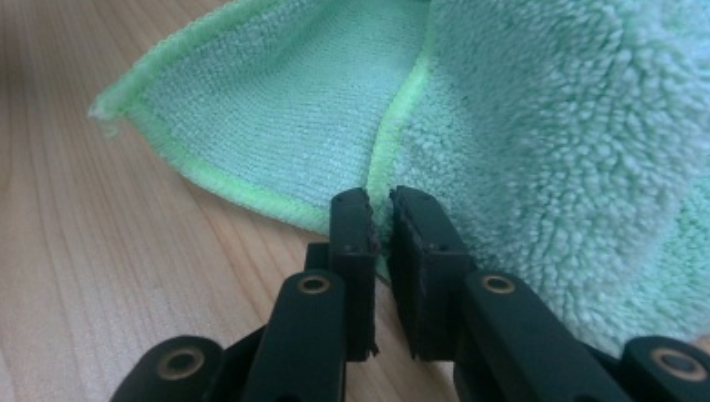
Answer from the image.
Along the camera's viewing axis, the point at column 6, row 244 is 12.6 centimetres out.
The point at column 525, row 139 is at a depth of 7.7 centimetres.
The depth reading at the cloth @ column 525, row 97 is 7.7 centimetres.
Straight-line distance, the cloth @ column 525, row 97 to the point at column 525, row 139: 0.8 centimetres.
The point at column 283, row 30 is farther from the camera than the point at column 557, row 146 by 3.6 centimetres.
